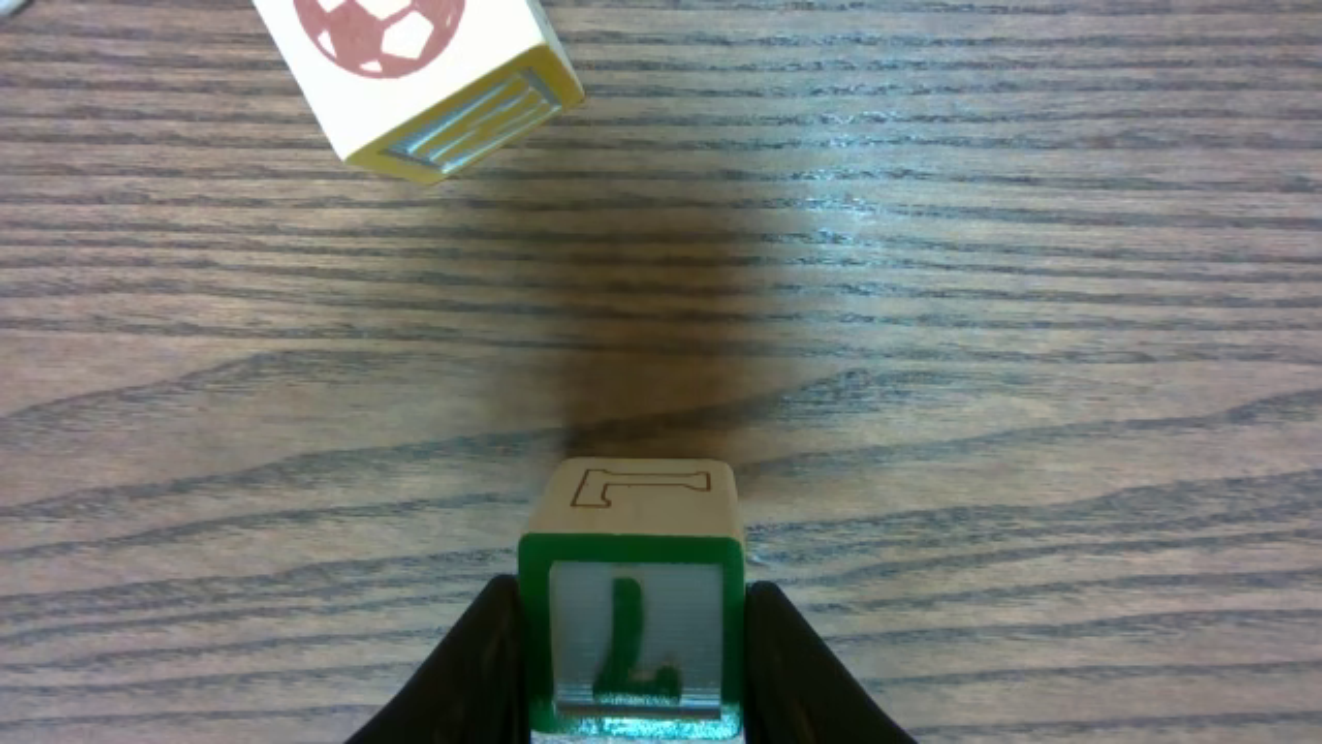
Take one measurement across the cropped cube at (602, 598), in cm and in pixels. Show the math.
True size ≈ 2.7 cm
Opposite edges: (523, 598), (742, 598)
Size in the image = 742 - 523 = 219 px
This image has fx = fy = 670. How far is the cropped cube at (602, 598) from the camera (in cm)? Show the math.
Distance = focal length × true size / size in the image = 670 × 2.7 / 219 = 8.3 cm
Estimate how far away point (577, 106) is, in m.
0.108
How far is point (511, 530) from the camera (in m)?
0.120
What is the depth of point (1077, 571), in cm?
11.4
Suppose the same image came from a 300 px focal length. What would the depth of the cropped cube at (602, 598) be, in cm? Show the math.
Distance = focal length × true size / size in the image = 300 × 2.7 / 219 = 3.7 cm
